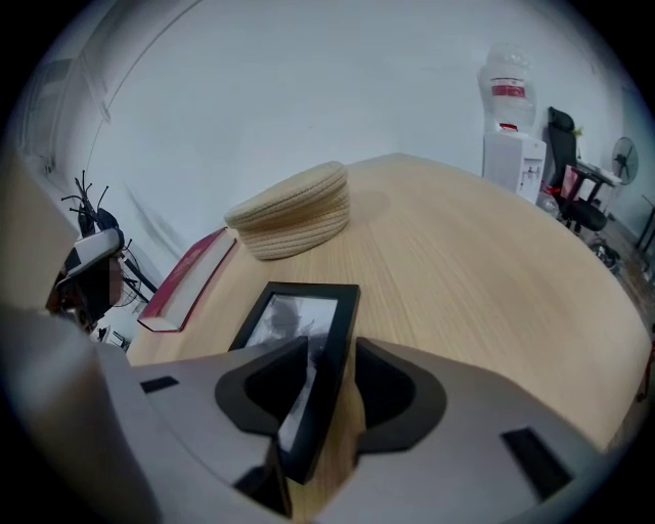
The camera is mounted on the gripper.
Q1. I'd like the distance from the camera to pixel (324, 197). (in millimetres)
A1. 183 mm

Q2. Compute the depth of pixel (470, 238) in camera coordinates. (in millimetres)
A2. 146 mm

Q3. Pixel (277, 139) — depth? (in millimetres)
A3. 624 mm

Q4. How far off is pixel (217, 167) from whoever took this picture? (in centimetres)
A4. 67.6 cm

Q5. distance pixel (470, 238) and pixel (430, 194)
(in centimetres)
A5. 14.2 cm

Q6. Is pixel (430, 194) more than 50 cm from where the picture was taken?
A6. no

